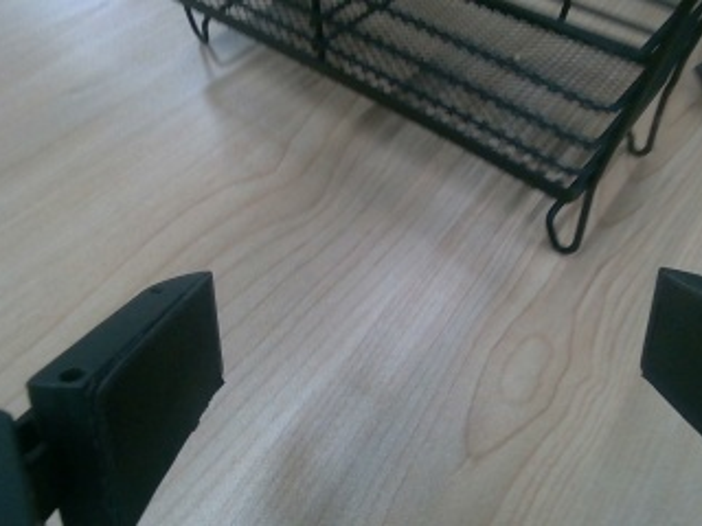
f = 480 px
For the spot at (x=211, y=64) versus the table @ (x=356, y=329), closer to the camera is the table @ (x=356, y=329).
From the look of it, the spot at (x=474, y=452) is 13.2 cm from the camera.
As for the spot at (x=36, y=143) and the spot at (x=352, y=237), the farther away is the spot at (x=36, y=143).
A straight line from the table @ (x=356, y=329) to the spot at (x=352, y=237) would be 3.7 cm long.
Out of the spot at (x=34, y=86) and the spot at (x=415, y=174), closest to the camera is the spot at (x=415, y=174).
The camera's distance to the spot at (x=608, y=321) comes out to 15.0 cm.
